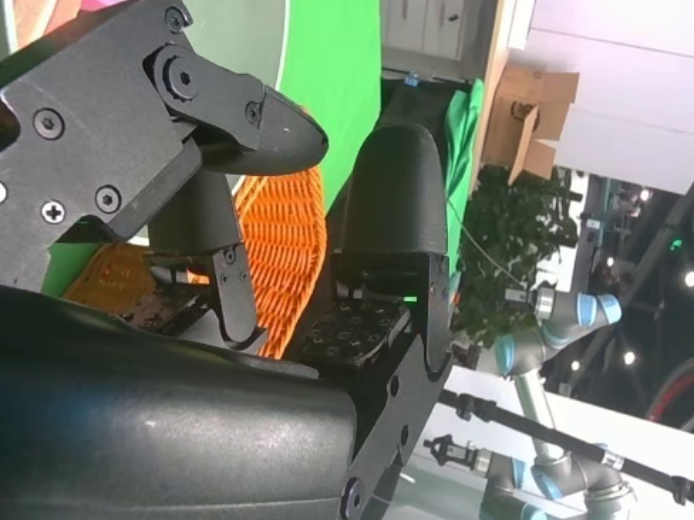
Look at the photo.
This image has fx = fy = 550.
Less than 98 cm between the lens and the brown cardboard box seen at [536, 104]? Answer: Nope
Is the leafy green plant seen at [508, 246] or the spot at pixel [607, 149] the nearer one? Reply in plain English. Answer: Comparing how far the leafy green plant seen at [508, 246] and the spot at pixel [607, 149] are from the camera, the nearer is the spot at pixel [607, 149].
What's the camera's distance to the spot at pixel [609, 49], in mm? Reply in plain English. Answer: The depth of the spot at pixel [609, 49] is 2239 mm.
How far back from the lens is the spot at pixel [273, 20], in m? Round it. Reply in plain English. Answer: In this image, the depth of the spot at pixel [273, 20] is roughly 0.31 m.
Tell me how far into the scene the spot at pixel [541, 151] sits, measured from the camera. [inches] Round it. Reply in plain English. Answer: The spot at pixel [541, 151] lies at roughly 95 in from the camera.
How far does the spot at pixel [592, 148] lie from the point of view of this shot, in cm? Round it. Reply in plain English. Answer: Seen from the camera, the spot at pixel [592, 148] lies at a depth of 260 cm.
